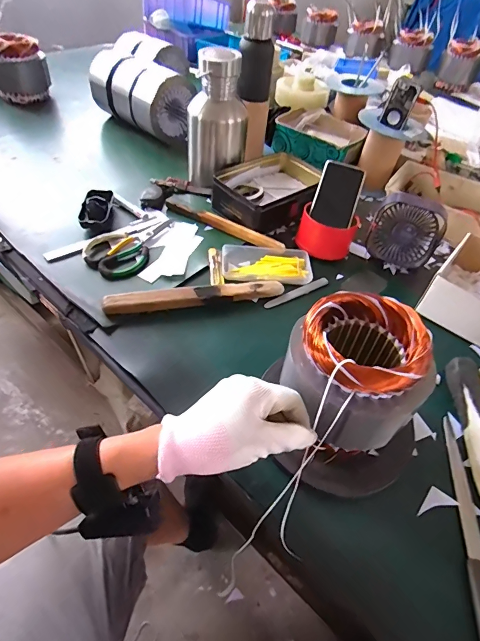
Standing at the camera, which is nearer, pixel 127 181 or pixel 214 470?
pixel 214 470

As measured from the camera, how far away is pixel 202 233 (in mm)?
717

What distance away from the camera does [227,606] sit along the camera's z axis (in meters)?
0.953

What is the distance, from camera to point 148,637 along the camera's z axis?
2.950 ft

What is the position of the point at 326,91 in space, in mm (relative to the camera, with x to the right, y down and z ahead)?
(235, -623, 1020)

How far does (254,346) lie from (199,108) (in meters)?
0.513

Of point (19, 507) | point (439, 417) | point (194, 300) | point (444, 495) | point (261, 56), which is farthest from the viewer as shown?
point (261, 56)

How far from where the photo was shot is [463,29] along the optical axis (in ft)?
4.620

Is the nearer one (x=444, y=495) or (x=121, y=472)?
(x=121, y=472)

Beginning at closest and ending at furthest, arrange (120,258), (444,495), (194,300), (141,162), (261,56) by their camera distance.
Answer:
(444,495) < (194,300) < (120,258) < (261,56) < (141,162)

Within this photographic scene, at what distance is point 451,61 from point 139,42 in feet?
3.873

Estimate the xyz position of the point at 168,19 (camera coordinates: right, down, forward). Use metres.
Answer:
(-0.264, -1.110, 1.385)

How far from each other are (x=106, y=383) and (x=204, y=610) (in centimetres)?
69.5

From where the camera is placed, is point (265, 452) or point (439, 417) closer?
point (265, 452)

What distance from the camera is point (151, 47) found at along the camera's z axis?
1.028 meters

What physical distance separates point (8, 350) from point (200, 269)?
1.114 meters

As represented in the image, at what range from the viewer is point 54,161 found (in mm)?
891

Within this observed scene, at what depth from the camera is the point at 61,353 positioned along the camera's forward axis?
1339 mm

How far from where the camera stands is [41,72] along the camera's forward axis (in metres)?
1.030

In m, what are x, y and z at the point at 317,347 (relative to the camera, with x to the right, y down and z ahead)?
(0.077, 0.027, 0.371)

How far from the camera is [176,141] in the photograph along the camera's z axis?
3.096ft

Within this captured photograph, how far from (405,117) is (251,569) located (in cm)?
115.9

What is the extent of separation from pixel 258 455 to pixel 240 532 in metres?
0.834
